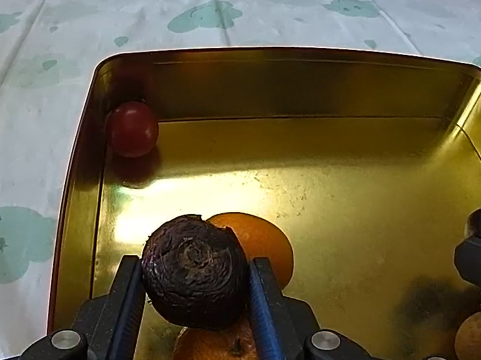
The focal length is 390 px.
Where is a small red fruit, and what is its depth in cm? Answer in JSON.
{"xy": [130, 126], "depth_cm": 19.0}
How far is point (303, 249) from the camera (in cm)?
16.9
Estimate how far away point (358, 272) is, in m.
0.161
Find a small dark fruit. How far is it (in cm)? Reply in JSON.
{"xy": [193, 261], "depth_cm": 10.9}
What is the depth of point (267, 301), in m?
0.094
